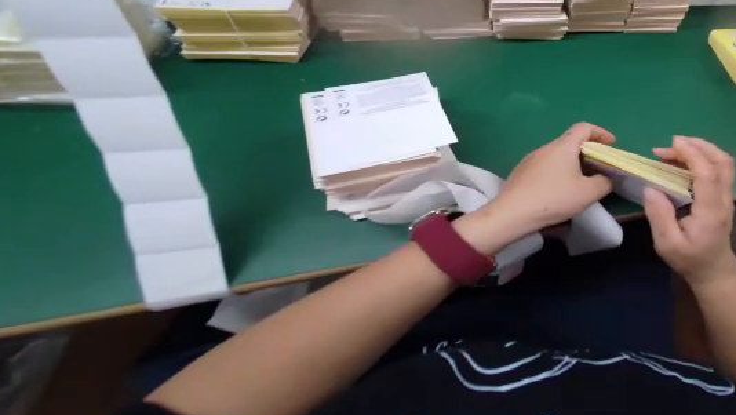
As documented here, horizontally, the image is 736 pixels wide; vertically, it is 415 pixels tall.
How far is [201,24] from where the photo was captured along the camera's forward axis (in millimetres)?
438

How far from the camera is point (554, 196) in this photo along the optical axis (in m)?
0.28

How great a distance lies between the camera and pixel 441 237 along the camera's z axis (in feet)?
0.98

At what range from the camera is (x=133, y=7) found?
466 millimetres

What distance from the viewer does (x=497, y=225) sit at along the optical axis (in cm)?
28.8

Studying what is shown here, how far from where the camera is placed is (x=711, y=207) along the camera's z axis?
0.25 metres

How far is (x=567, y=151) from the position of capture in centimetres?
29.5

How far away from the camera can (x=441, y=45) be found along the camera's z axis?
0.46 meters

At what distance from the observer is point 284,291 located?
1.579 feet
